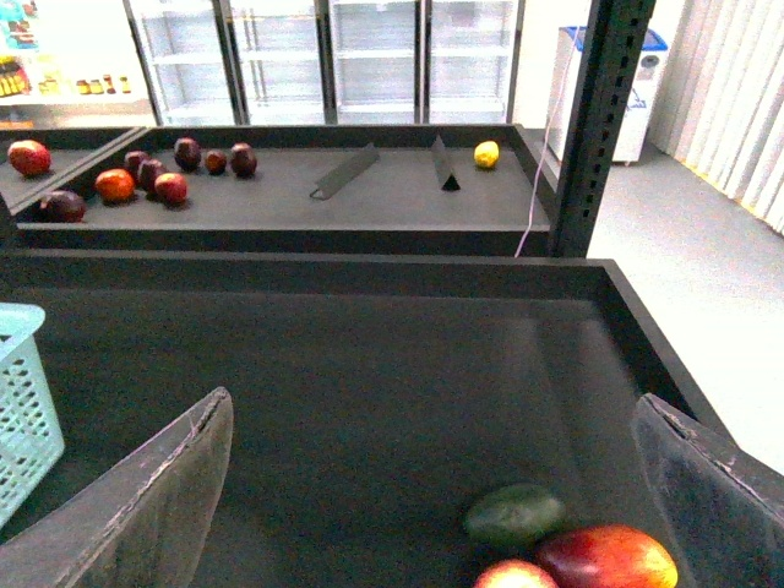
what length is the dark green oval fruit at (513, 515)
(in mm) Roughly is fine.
94 mm

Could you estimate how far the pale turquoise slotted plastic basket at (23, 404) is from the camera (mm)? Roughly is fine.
504 mm

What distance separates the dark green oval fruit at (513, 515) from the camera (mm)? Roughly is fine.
469 mm

